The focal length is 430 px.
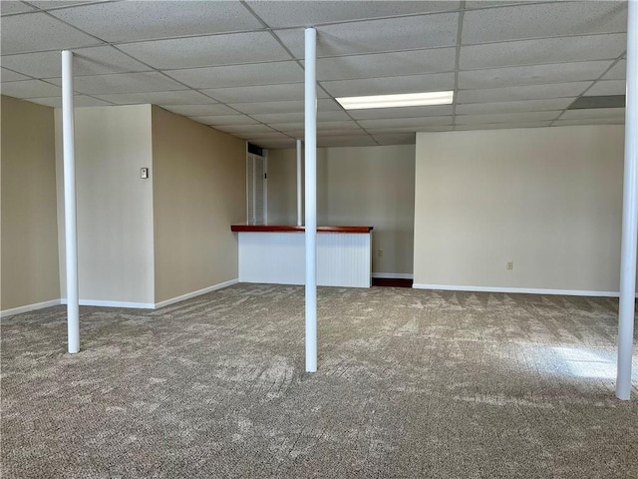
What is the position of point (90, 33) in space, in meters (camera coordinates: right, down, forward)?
(-1.56, -1.40, 2.93)

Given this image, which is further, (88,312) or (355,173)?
(355,173)

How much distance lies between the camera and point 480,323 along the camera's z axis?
4398 mm

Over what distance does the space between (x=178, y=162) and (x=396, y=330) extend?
339 cm

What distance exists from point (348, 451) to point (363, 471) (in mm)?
170

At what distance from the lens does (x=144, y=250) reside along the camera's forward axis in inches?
198

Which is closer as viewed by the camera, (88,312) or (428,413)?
(428,413)

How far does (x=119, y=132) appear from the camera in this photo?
16.4 ft

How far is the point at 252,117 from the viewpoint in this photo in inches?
215

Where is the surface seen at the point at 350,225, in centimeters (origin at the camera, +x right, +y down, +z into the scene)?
(60, -28, 828)

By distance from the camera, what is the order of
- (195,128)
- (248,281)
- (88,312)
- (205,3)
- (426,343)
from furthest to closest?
(248,281), (195,128), (88,312), (426,343), (205,3)

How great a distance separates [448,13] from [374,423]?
2.43 meters

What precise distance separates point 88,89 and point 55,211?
1780 mm

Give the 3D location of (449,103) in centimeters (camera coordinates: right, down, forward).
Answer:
(142, -148, 470)

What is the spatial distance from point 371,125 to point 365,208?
2.49 meters

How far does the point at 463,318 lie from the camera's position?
181 inches

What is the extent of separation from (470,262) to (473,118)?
2.10m

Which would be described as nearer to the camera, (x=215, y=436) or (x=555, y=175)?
(x=215, y=436)

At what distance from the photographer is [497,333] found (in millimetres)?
4027

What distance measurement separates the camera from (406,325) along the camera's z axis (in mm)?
4320

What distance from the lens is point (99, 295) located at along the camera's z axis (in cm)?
521

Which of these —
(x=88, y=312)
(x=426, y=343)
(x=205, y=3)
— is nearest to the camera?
(x=205, y=3)

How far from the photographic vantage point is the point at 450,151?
249 inches
